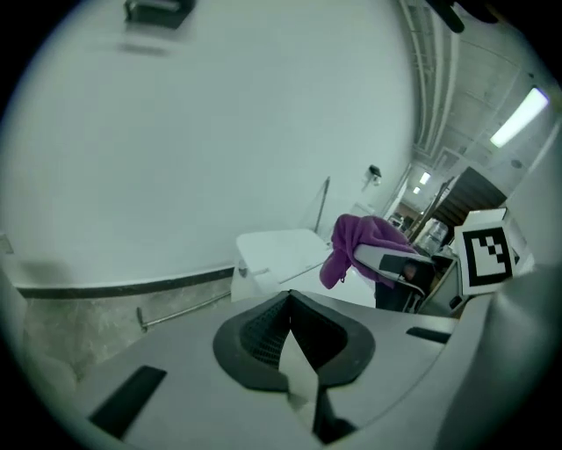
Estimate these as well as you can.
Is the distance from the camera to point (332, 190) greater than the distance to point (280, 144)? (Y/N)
Y
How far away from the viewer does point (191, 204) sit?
42 centimeters
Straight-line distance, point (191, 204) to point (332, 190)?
88 centimeters
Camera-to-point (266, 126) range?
41 centimeters
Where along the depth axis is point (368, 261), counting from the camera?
15 centimeters
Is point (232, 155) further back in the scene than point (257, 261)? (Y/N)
Y
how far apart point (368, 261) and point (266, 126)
51 centimeters
